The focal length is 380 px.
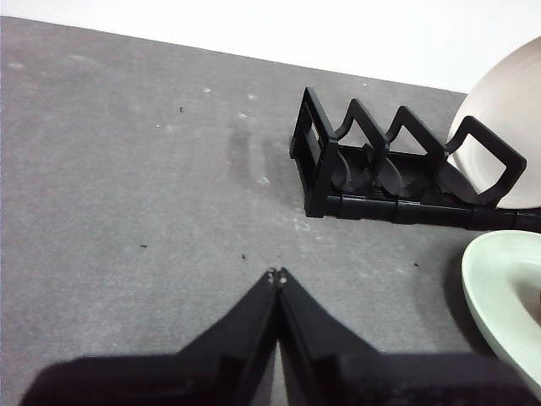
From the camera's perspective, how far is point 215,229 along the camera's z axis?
0.313m

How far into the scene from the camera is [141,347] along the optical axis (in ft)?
0.725

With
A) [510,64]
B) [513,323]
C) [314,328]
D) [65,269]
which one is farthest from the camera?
[510,64]

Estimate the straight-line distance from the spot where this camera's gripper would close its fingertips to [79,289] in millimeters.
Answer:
169

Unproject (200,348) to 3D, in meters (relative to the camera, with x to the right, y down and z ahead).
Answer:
(-0.016, 0.030, 0.080)

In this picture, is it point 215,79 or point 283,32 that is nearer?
point 215,79

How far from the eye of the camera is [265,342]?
0.099 metres

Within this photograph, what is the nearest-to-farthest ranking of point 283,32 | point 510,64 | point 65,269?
point 65,269
point 510,64
point 283,32

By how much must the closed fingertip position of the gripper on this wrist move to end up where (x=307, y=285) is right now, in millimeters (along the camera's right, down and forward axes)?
(23, 34, 150)

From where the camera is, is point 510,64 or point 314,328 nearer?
point 314,328

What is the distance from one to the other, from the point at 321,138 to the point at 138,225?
167 mm

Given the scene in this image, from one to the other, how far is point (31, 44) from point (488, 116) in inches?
24.77

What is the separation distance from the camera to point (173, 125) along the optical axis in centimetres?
44.4

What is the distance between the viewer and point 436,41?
28.62 inches

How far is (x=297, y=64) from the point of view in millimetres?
736

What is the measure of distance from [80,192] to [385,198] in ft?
0.884

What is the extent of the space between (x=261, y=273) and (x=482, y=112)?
0.342m

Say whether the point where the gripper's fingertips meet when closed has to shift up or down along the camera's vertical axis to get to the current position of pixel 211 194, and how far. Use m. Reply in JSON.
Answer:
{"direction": "up", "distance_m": 0.035}

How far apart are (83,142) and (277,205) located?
0.202 metres

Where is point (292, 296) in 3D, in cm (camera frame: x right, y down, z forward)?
(0.4, 2.6, 10.6)

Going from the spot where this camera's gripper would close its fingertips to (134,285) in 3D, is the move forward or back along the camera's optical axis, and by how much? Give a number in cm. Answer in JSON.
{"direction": "forward", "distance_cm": 12.1}

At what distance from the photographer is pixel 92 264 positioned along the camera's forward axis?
0.858ft

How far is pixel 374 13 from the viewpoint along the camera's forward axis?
69.0 cm

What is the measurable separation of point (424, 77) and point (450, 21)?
105mm

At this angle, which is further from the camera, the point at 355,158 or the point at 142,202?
the point at 355,158

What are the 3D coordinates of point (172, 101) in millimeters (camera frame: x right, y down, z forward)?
(-134, -131, 495)

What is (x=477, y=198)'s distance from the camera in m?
0.384
